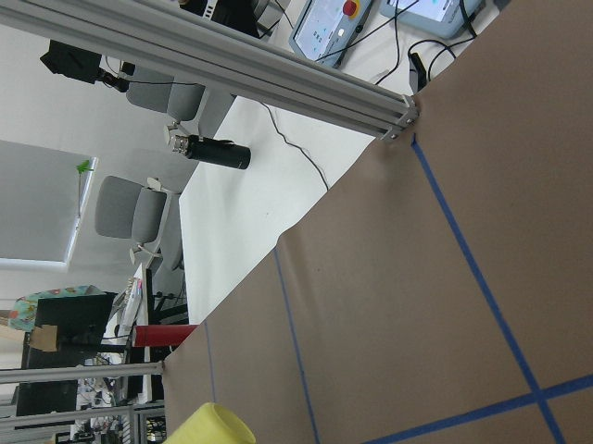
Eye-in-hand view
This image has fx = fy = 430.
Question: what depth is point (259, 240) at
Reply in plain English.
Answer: 46.1 inches, roughly.

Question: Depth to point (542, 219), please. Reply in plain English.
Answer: The depth is 17.3 inches.

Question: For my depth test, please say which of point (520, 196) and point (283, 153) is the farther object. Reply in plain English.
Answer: Point (283, 153) is the more distant one.

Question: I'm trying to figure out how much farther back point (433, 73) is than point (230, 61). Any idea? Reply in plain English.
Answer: 10.1 inches farther.

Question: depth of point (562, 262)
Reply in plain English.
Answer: 16.5 inches, roughly.

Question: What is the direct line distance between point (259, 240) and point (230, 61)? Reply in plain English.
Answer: My estimate is 29.5 inches.

